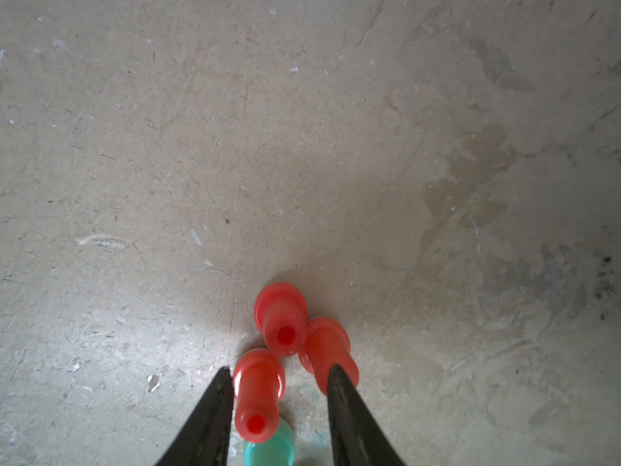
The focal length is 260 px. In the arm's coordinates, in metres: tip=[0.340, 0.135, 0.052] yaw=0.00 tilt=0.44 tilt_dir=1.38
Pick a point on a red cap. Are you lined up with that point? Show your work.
Red cap: pixel (281, 309)
Going straight down, the gripper lands at: (272, 332)
Gap right in the picture ≈ 0.002 m
Gap up in the picture ≈ 0.019 m
Picture right, in the arm's axes = (cos(yaw), sin(yaw)) = (cos(0.00), sin(0.00)) = (1.000, 0.000)
Picture up, in the arm's axes = (-sin(yaw), cos(yaw)) = (0.000, 1.000)
Move = gap right × picture right + gap up × picture up = 0.002 × (1.000, 0.000) + 0.019 × (0.000, 1.000) = (0.002, 0.019) m
Target = tip + move = (0.340, 0.135) + (0.002, 0.019) = (0.342, 0.154) m
Distance to move = √(0.002² + 0.019²) = 0.019 m
Lined up (within 0.02 m)? 0.019 < 0.02, so yes
